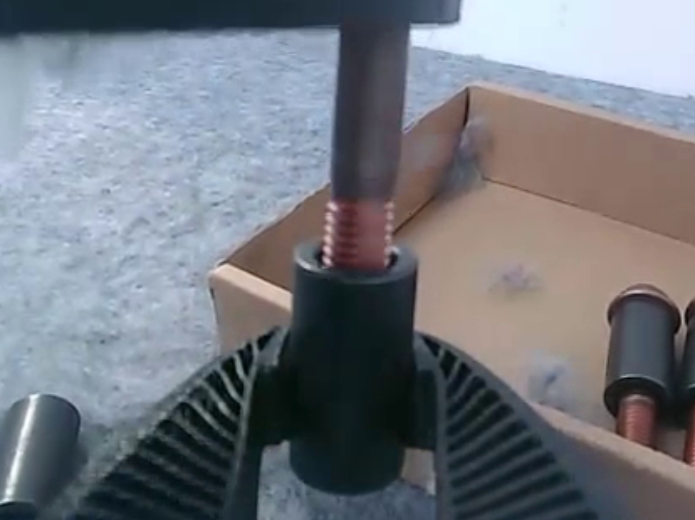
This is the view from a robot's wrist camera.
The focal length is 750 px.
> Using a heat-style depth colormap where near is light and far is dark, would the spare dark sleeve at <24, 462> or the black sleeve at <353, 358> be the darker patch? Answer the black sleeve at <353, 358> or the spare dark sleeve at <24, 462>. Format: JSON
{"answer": "the spare dark sleeve"}
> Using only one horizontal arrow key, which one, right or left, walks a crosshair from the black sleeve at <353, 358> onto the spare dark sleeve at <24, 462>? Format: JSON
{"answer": "left"}
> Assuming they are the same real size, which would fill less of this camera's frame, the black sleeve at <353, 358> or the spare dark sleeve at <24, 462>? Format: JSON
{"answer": "the spare dark sleeve"}
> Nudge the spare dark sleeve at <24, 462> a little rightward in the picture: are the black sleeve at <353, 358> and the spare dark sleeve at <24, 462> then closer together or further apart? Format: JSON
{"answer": "closer together"}
